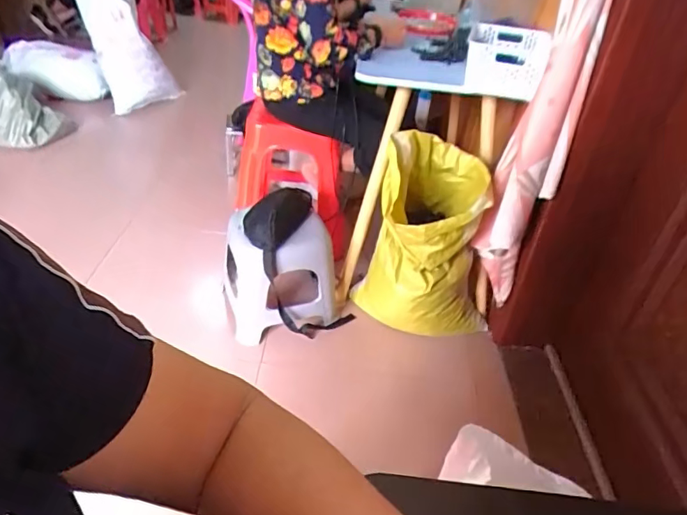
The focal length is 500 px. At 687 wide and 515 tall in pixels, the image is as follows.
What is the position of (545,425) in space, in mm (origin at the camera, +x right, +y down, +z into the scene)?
(655, 547, 1624)

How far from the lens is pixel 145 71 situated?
242.7cm

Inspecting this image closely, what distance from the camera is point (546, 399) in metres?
1.605

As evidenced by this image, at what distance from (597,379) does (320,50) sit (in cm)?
122.3

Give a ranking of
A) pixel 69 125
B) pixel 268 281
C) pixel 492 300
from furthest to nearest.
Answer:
pixel 69 125, pixel 492 300, pixel 268 281

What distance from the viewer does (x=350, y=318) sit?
62.85 inches

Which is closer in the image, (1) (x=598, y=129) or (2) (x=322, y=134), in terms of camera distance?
(1) (x=598, y=129)

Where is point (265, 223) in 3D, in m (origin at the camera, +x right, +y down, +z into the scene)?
(-0.210, -0.092, 1.341)

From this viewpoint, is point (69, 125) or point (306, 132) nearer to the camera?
point (306, 132)

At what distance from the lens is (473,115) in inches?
66.70

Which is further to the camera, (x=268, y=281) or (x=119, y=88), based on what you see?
(x=119, y=88)

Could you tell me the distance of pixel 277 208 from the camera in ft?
4.450

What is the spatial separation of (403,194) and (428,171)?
217mm

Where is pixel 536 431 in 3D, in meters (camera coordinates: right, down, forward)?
(0.631, 0.570, 1.637)

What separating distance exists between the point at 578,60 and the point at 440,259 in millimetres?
565

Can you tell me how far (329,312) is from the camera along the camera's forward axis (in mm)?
1518

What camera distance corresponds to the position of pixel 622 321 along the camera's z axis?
1360 millimetres

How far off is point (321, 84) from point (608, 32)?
76.2 centimetres

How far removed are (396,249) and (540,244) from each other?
375 millimetres

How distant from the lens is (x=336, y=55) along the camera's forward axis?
124.5 cm

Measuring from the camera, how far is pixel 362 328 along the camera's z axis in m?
1.596

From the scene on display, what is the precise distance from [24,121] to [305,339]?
5.483 ft

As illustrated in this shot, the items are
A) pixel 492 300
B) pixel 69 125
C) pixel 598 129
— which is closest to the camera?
pixel 598 129
